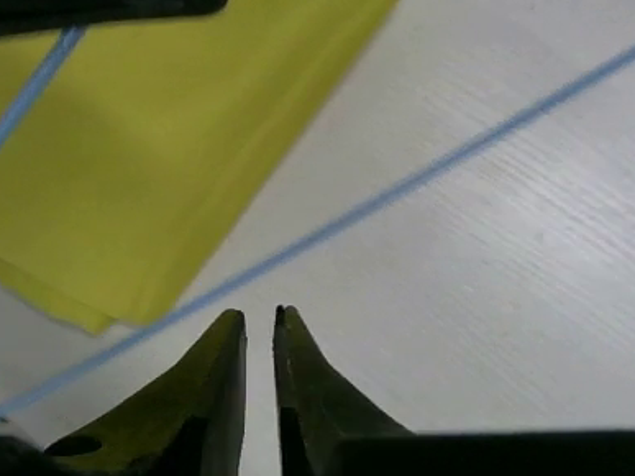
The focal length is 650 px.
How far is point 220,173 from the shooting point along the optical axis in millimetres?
319

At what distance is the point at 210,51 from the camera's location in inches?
12.60

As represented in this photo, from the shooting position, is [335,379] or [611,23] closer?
[335,379]

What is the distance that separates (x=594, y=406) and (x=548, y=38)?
190 mm

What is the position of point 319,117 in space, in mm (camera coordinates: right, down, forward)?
(1, -64, 346)

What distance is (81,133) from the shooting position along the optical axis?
326 mm

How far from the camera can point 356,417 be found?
0.275 ft

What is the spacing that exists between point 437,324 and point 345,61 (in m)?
0.14

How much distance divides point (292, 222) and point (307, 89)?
69mm

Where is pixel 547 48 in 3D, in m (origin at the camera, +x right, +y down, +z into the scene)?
(0.120, -0.099, 0.344)

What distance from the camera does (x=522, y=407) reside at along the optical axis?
0.33 metres

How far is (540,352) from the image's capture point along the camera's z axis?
13.02 inches

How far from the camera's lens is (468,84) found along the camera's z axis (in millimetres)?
345

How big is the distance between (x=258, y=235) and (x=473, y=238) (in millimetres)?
111

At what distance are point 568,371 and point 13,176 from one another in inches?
11.71

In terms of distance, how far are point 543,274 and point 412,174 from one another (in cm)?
8.3

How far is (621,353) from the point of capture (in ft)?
1.08

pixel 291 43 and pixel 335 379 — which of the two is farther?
pixel 291 43

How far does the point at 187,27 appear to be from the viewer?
324mm

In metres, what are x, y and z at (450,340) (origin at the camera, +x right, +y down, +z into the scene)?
(0.067, 0.052, 0.333)
